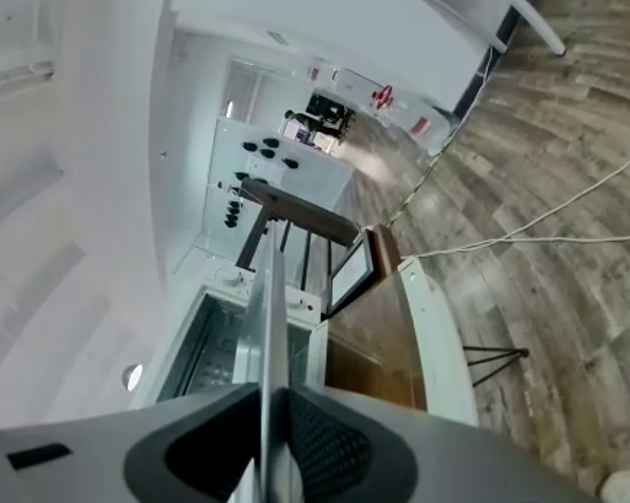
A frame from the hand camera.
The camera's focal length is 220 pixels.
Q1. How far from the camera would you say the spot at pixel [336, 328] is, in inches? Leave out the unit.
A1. 13.9

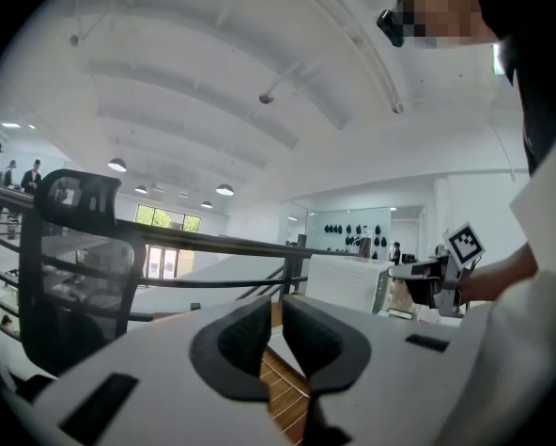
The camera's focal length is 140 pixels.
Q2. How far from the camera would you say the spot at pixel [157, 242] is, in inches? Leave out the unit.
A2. 18.1

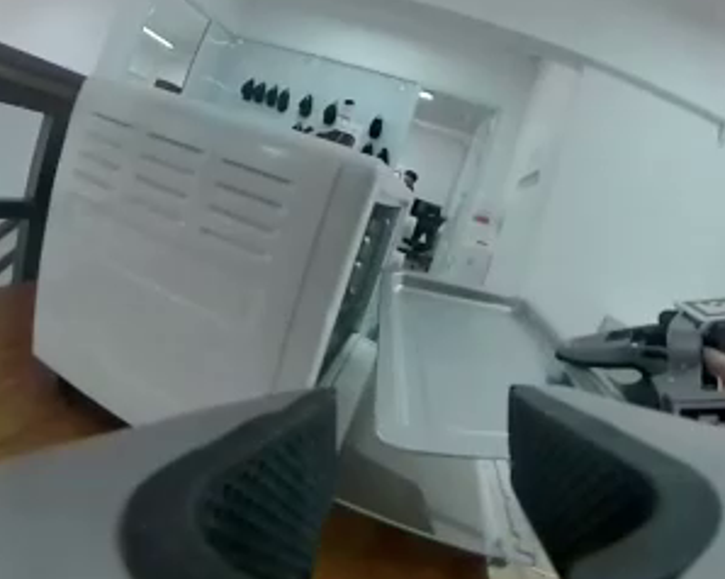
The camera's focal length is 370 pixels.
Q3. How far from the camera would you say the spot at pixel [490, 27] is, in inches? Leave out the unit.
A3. 65.4

